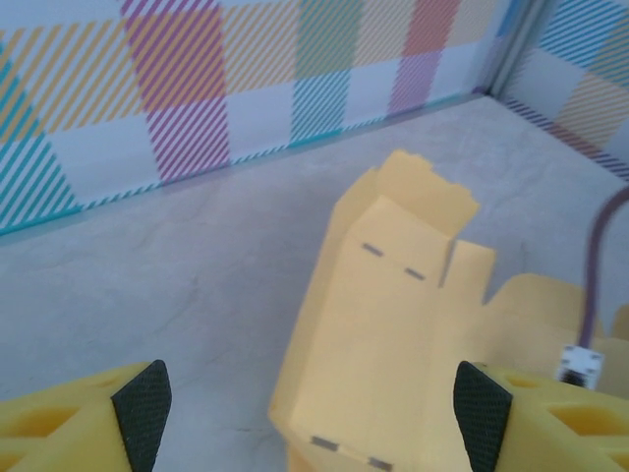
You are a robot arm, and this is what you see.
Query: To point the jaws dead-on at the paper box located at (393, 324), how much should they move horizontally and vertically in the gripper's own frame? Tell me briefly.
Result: The gripper should go 0.066 m right and 0.121 m down.
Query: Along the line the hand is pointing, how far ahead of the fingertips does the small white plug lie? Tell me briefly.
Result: Approx. 0.110 m.
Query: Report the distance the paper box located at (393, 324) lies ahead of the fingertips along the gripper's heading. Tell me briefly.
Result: Roughly 0.172 m.
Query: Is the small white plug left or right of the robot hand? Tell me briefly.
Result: right
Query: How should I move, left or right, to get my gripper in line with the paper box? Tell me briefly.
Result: I'd say right.
